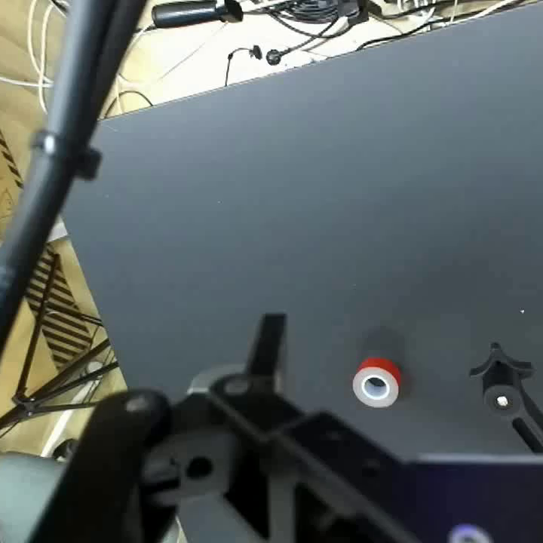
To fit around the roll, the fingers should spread 52 mm.
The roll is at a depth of 618 mm.
